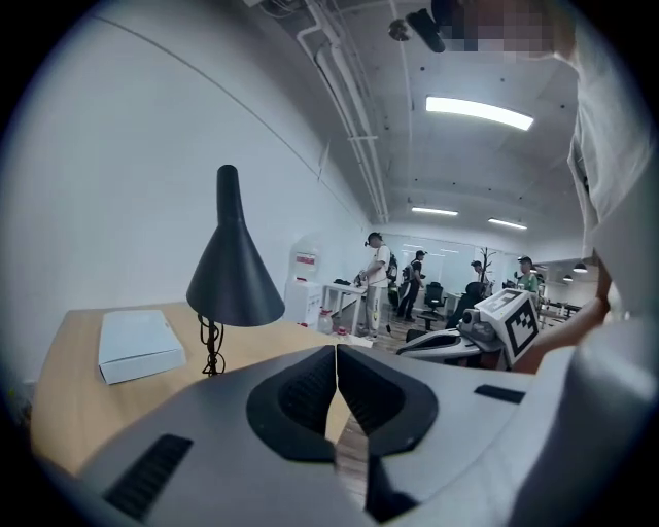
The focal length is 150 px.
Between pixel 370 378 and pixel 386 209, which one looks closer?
pixel 370 378

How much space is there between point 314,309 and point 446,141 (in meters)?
3.745

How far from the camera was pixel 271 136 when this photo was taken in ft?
3.433

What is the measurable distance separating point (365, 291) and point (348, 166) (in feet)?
7.593

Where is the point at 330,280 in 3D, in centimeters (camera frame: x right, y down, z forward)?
(-2.8, 23.9, 263.8)

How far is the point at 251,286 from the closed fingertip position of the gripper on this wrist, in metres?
0.140

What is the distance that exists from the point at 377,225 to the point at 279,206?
4.069 meters

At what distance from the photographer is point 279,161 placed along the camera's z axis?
3.958ft

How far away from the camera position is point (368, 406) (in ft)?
0.226

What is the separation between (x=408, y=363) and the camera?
75 mm

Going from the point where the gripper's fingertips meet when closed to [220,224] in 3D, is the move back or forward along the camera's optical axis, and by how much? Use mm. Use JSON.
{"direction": "forward", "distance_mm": 94}

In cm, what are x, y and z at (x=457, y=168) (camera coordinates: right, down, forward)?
(292.4, -228.9, 266.2)

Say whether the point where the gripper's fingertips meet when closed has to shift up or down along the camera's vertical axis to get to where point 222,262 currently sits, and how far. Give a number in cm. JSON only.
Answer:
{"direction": "up", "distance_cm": 5.8}

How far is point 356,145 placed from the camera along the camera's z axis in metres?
1.818

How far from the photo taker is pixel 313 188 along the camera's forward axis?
1.774m

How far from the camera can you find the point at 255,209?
1.106 metres

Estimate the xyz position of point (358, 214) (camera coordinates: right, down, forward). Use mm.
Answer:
(657, -1261, 3625)

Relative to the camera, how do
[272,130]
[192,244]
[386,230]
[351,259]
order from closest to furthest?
[192,244] → [272,130] → [351,259] → [386,230]

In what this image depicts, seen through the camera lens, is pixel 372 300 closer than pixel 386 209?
Yes

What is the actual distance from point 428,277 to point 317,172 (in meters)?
4.311

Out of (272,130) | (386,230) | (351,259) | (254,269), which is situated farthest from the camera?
(386,230)

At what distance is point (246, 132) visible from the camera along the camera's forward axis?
84.2 centimetres

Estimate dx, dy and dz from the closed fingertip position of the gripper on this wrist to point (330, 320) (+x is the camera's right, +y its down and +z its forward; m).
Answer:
(-0.028, 0.598, 1.699)

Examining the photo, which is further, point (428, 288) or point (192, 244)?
point (428, 288)

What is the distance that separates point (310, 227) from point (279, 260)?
2.088 ft

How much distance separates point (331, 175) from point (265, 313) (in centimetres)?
238.6

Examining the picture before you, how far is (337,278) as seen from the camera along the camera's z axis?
2.939 m
